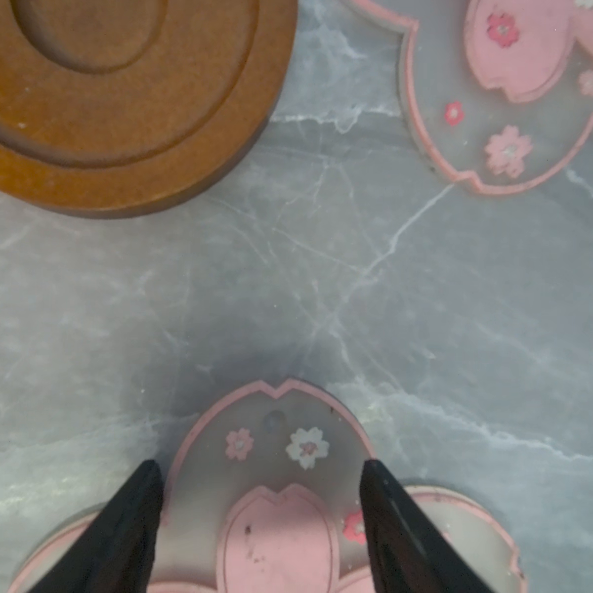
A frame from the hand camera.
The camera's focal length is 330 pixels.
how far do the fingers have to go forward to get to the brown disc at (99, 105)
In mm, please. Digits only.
37
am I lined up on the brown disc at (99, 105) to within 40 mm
no
